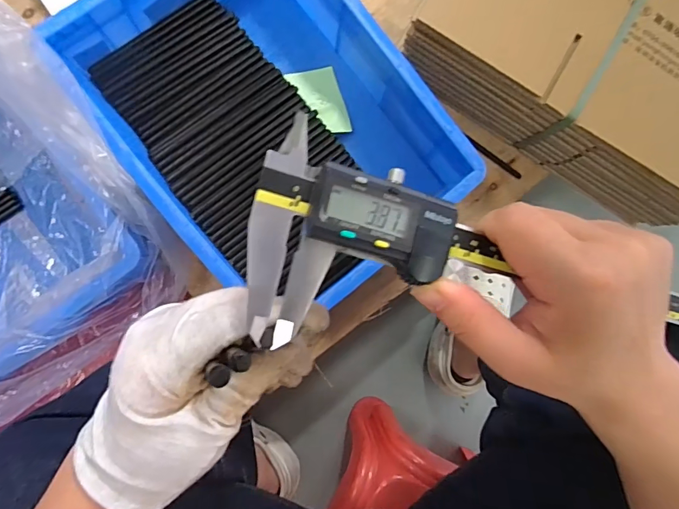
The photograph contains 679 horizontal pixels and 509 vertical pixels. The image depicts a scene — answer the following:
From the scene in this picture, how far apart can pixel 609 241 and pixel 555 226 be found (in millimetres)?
20

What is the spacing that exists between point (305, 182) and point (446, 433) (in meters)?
0.65

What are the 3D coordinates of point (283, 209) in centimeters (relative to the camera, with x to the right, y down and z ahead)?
(-2.0, -1.6, 15.6)

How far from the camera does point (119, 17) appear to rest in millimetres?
492

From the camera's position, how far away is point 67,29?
1.519 feet

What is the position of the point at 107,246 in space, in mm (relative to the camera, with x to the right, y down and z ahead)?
(-240, -8, 465)

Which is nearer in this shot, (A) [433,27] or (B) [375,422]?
(A) [433,27]

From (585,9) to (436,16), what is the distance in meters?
0.17

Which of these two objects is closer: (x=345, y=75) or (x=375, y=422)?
(x=345, y=75)

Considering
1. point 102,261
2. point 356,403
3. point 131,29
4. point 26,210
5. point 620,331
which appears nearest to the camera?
point 620,331

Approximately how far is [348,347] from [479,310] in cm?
55.0

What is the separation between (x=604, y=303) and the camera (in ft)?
0.49

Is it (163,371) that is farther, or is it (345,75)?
(345,75)

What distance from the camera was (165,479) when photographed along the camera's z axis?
189 millimetres

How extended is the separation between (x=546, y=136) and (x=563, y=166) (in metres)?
0.07

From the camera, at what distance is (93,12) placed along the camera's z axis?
467mm

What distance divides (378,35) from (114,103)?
31.6 cm

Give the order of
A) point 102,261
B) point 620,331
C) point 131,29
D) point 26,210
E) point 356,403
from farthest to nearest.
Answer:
point 356,403
point 26,210
point 131,29
point 102,261
point 620,331

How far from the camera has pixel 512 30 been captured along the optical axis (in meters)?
0.47

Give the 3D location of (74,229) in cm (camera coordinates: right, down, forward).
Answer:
(-34.4, -3.3, 58.4)

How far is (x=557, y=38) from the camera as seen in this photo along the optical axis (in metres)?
0.47

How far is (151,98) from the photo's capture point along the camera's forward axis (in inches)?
20.85

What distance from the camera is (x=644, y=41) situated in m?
0.48
